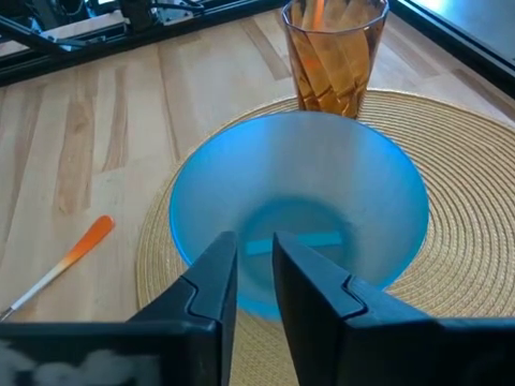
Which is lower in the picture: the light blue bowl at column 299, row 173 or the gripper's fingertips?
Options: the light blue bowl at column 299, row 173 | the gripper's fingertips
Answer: the gripper's fingertips
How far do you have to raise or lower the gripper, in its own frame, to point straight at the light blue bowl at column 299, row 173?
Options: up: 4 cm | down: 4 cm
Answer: down: 4 cm
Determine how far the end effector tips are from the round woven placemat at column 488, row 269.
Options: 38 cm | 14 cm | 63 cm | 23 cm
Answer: 23 cm
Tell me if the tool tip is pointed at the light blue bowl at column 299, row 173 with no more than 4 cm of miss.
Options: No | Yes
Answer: No
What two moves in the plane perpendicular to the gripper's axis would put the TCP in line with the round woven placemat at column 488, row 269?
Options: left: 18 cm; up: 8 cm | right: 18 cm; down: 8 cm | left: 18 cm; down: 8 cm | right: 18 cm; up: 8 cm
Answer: right: 18 cm; down: 8 cm
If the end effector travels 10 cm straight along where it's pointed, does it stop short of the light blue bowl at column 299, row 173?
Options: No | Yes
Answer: Yes
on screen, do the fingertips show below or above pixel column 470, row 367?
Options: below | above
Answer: above
